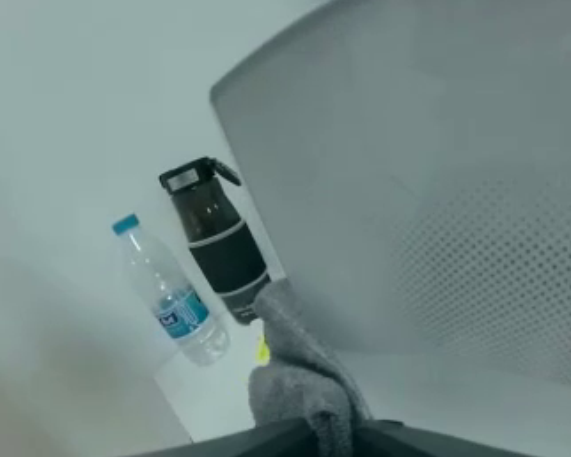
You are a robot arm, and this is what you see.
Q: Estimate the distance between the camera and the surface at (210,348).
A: 34.6 centimetres
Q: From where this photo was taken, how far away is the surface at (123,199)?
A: 37.3 centimetres
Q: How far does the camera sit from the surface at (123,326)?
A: 34.7 centimetres
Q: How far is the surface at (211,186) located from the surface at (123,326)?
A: 23.2 centimetres
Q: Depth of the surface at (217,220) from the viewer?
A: 36.5 centimetres
